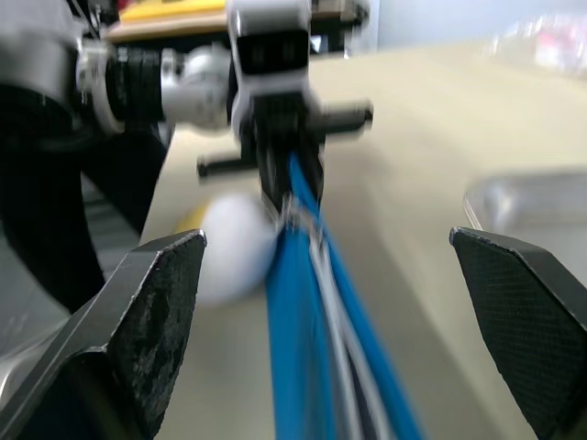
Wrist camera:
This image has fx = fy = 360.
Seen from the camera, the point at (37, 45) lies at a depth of 0.270 m.
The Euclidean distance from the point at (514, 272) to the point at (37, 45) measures 0.340 m.
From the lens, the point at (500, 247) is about 0.078 m away.
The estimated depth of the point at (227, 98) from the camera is 0.293 m.
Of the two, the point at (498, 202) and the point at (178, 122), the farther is the point at (178, 122).
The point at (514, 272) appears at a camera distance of 0.073 m.
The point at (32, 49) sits 0.267 m from the camera.
